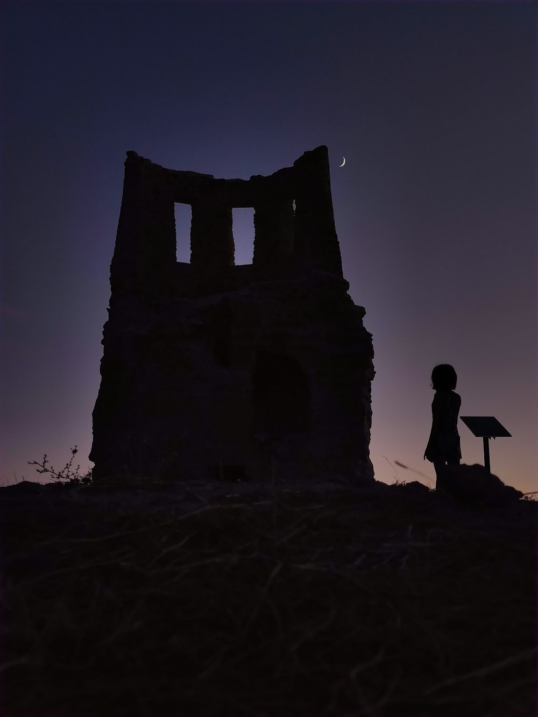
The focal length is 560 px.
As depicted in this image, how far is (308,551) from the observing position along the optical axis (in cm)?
225

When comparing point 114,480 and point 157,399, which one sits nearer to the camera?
point 114,480

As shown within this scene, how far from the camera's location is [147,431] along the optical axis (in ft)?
34.7

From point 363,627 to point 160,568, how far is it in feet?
2.62

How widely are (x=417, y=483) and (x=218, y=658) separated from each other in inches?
115

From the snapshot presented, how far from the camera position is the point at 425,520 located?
9.09 feet

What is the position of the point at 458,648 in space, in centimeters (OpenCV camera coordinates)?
(51, 79, 151)

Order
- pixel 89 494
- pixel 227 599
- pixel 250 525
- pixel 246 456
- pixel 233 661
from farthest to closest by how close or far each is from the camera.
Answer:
pixel 246 456, pixel 89 494, pixel 250 525, pixel 227 599, pixel 233 661

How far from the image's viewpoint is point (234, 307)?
11125mm

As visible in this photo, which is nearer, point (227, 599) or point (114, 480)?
point (227, 599)

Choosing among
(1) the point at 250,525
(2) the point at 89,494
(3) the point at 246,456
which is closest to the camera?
(1) the point at 250,525

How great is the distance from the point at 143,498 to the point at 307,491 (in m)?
1.03

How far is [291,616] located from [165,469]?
8.48m

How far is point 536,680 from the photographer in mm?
1373

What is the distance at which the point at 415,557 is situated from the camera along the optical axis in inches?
88.4

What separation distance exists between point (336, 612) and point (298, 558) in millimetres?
466

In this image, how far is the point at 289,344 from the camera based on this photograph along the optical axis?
36.9ft

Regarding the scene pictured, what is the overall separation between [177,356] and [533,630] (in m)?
9.70

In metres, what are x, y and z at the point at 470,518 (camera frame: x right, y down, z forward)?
(1.07, 0.85, 2.96)

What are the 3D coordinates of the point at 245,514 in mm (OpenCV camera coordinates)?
(-113, 752, 2680)

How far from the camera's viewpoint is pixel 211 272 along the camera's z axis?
43.2 ft

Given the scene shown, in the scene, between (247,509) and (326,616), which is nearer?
(326,616)

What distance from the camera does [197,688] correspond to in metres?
1.31
